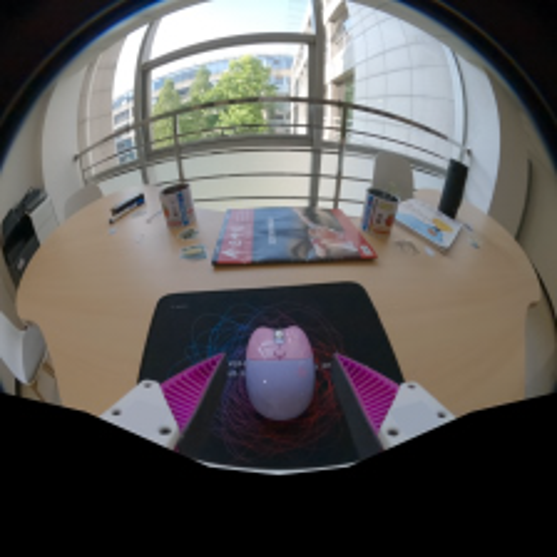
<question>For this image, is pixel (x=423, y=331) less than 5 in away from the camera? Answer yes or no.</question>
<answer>no</answer>
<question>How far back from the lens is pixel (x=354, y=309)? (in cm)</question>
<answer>approximately 27.5 cm</answer>
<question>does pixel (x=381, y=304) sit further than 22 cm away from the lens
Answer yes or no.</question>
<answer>yes</answer>
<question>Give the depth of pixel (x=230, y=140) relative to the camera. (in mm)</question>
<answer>approximately 1455 mm</answer>
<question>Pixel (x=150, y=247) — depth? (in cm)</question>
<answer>approximately 38.8 cm</answer>
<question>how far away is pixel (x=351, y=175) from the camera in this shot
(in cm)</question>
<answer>approximately 158.6 cm</answer>
